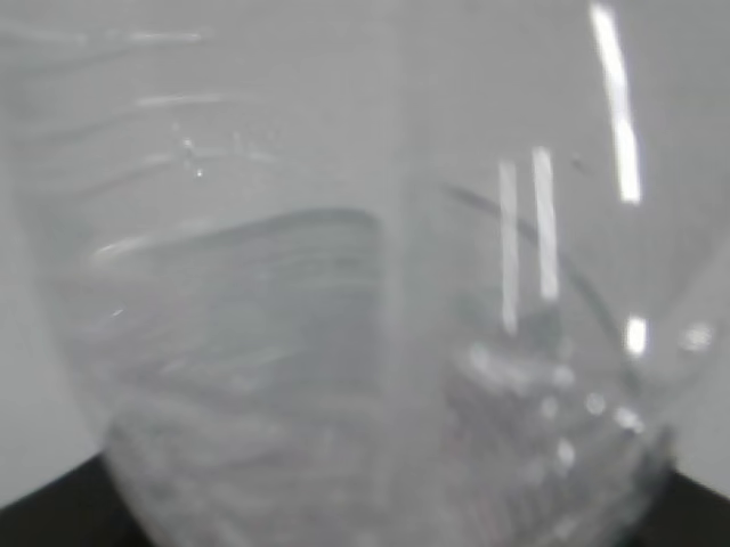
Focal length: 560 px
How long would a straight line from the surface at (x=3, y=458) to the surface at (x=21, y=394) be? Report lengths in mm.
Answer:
37 mm
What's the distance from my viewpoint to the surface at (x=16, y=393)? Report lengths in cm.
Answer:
34.5 cm
